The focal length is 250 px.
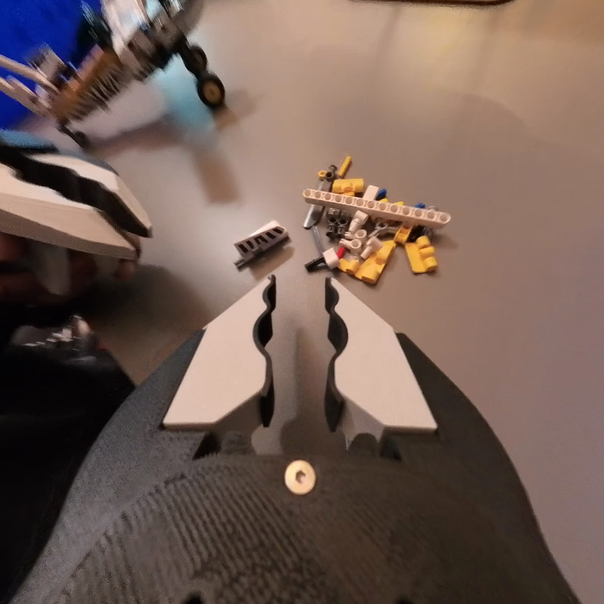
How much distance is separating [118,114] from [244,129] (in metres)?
0.199

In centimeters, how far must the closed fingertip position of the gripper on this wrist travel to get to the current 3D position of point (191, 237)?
12.4

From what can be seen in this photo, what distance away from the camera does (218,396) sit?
70 mm

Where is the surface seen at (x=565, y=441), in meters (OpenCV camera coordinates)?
(0.127, 0.067, 0.122)

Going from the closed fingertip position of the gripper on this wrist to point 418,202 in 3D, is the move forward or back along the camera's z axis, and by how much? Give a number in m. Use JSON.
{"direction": "forward", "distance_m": 0.041}

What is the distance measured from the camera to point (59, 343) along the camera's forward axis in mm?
281

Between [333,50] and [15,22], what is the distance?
41.6 cm

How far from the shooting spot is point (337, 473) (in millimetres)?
50

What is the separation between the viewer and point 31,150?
147mm

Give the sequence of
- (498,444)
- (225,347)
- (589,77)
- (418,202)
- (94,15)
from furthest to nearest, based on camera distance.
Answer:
1. (94,15)
2. (589,77)
3. (418,202)
4. (225,347)
5. (498,444)

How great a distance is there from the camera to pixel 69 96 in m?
0.268

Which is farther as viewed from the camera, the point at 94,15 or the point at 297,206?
the point at 94,15

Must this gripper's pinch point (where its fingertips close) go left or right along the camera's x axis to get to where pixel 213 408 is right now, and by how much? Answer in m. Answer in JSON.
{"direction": "left", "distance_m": 0.023}

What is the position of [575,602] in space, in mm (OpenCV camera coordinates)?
(43, 47, 40)

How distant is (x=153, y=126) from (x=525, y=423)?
0.436 meters

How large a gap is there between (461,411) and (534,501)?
4.01 inches

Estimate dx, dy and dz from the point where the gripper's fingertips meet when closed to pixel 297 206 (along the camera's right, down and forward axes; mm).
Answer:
(-4, -66, 60)

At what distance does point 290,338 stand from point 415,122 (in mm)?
226

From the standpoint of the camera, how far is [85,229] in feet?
0.347

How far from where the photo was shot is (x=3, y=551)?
0.133m

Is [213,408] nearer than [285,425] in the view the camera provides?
Yes

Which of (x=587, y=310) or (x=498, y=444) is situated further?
(x=587, y=310)

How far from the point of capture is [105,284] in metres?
0.213

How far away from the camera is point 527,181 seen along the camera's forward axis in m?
0.184

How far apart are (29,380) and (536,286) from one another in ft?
1.193

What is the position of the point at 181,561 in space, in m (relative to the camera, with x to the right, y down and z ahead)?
(-0.019, 0.041, 0.040)

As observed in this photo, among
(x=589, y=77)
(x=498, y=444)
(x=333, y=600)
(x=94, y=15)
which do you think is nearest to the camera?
(x=333, y=600)
